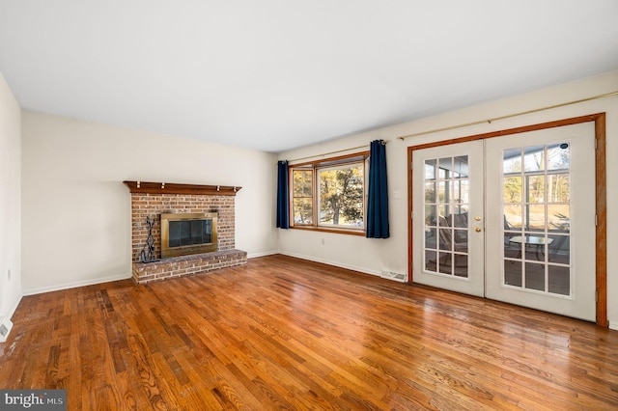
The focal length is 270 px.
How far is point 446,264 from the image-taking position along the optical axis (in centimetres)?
376

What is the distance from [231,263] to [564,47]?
5112mm

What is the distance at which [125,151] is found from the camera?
4.36 m

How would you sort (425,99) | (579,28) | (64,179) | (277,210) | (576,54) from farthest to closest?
(277,210), (64,179), (425,99), (576,54), (579,28)

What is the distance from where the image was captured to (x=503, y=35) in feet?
6.59

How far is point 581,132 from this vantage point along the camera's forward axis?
9.11 ft

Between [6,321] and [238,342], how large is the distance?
89.6 inches

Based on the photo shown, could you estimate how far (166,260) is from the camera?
14.6 feet

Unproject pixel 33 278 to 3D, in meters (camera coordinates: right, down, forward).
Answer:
(-3.69, 0.97, 3.63)

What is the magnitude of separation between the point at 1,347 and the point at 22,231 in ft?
6.49

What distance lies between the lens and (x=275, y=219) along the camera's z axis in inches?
254

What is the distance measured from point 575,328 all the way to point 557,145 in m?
1.86

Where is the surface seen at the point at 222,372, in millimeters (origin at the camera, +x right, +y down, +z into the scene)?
(-614, 1190, 1927)

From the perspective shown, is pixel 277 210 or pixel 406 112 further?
pixel 277 210

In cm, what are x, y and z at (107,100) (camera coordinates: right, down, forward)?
(-242, -126, 326)

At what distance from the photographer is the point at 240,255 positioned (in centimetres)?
519

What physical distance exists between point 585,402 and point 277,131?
4.43 meters

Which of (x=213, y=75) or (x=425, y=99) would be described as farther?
(x=425, y=99)

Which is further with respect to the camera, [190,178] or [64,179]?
[190,178]

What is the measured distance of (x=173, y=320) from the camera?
2773 mm

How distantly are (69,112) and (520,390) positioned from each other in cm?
555

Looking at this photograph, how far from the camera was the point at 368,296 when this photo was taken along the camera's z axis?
3504 mm

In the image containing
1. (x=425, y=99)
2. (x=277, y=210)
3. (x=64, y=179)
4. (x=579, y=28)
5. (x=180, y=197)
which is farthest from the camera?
(x=277, y=210)
